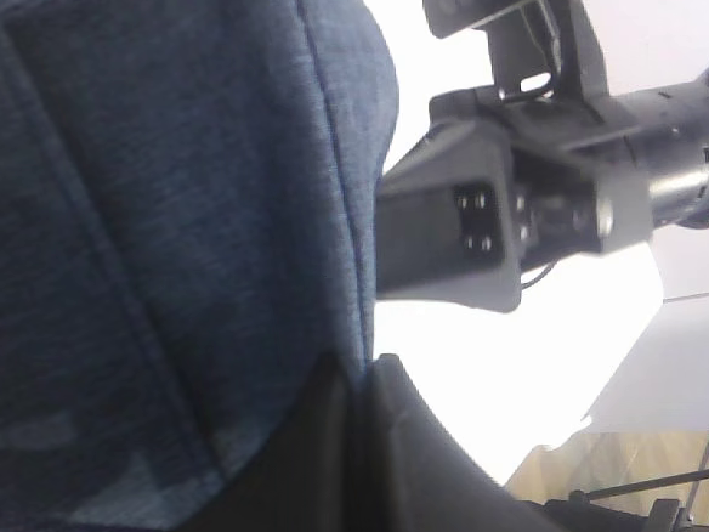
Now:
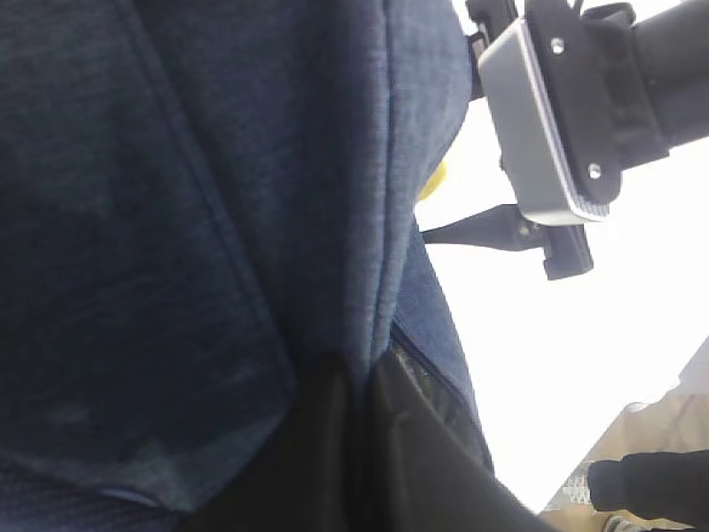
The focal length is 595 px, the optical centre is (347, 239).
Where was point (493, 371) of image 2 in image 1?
hidden
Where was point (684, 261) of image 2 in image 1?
[589, 304]
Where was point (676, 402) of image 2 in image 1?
[589, 441]
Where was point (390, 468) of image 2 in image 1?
on the gripper
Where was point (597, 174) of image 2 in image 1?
moved
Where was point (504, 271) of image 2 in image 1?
[420, 311]
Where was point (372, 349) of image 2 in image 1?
moved
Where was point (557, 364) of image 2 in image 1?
[471, 404]
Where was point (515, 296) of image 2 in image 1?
[430, 336]
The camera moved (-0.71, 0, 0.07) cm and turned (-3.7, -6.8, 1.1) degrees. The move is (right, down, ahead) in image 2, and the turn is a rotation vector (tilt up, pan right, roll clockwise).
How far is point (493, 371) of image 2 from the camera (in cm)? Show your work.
Match in image 1: hidden, so can't triangulate
Depth by eye ≈ 38.7 cm
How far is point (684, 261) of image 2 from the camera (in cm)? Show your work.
Match in image 1: (589, 304)
Lens distortion: small
With the camera's turn undone = (589, 304) rotated by (3.7, 6.8, -1.1) degrees = (675, 262)
Disparity in x = 675 − 684 = -9 px, too small to triangulate
Depth by eye ≈ 60.1 cm
